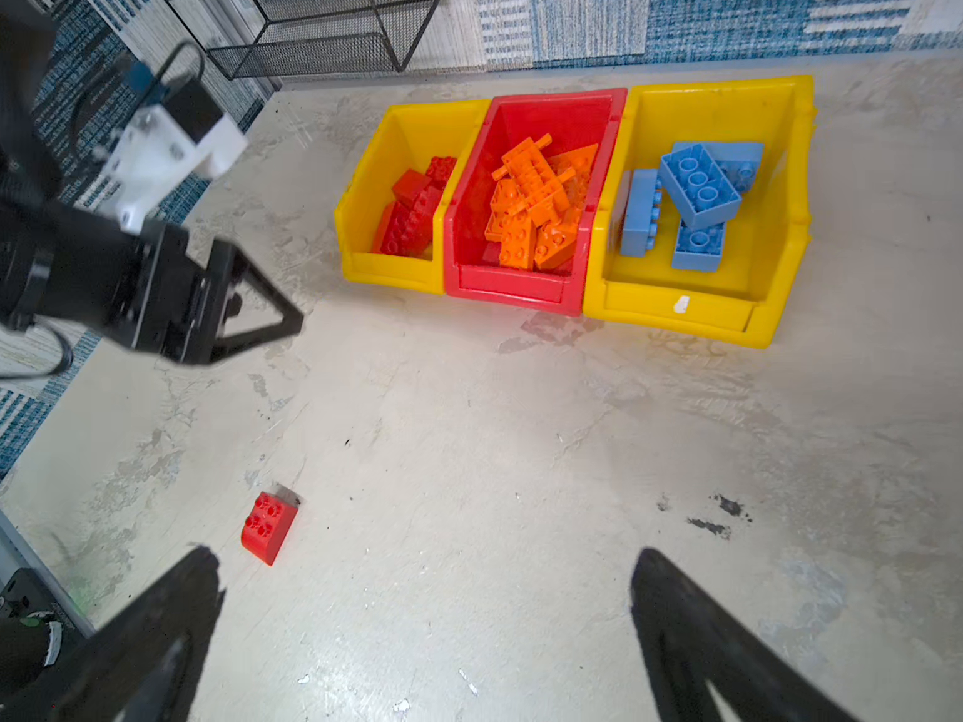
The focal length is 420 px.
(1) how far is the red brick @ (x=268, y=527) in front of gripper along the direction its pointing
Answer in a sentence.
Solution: To be level with the red brick @ (x=268, y=527), the gripper must still advance 19.4 centimetres.
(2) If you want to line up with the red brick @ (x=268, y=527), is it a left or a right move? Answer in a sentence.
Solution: To grasp the red brick @ (x=268, y=527), the jaws have to slide left.
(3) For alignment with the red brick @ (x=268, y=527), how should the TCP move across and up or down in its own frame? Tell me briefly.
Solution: Move 13.0 centimetres left and 20.6 centimetres down.
